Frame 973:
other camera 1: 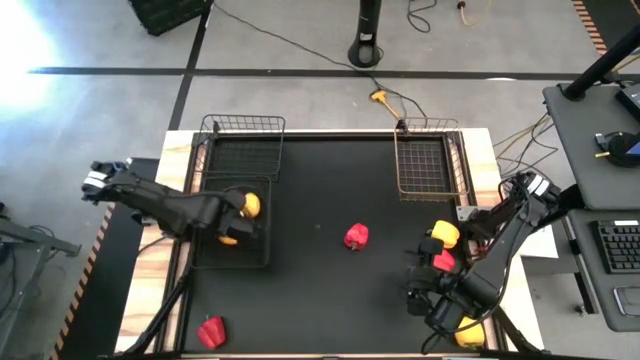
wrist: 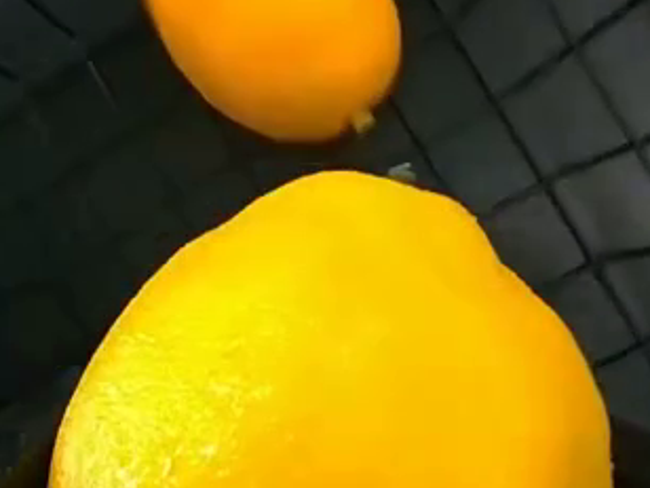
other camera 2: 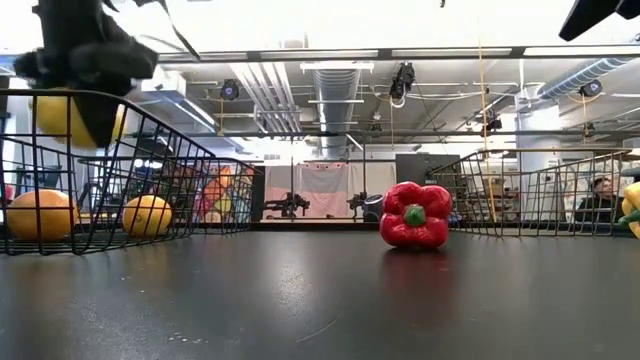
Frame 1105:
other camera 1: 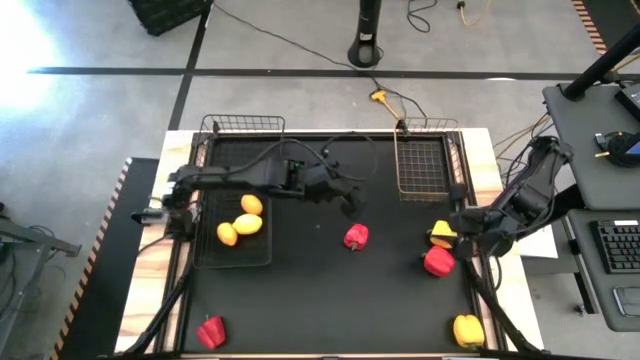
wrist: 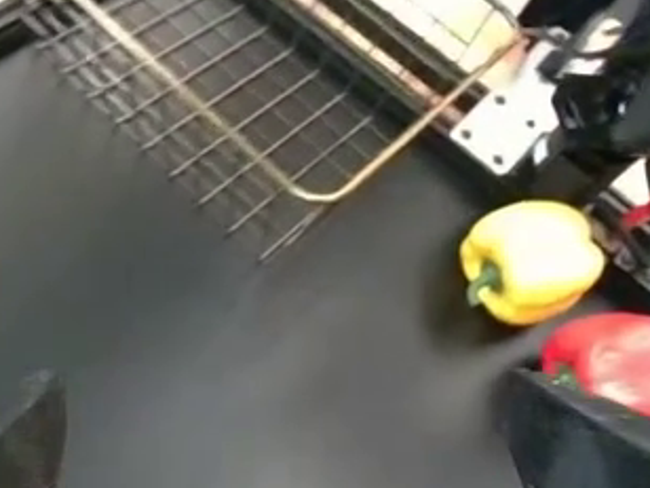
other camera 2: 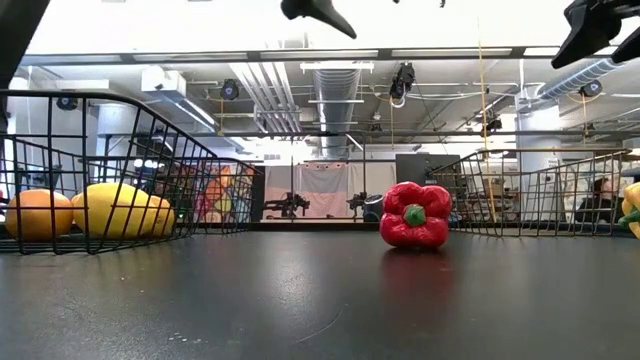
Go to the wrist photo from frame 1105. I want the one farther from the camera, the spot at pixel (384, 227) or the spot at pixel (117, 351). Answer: That's the spot at pixel (384, 227).
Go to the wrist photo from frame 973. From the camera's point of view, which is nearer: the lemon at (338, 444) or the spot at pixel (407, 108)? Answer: I'd say the lemon at (338, 444).
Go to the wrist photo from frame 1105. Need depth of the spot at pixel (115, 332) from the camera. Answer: The camera is 15.6 inches from the spot at pixel (115, 332).
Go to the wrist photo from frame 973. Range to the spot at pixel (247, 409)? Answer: Estimated at 2.5 inches.
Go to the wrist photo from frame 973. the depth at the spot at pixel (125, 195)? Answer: It's roughly 8.8 inches from the lens.
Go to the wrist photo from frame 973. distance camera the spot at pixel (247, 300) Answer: That's 2.8 inches.
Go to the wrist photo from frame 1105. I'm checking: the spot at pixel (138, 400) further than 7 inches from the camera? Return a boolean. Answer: true
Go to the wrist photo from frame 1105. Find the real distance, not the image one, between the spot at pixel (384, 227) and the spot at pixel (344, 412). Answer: About 5.7 inches apart.
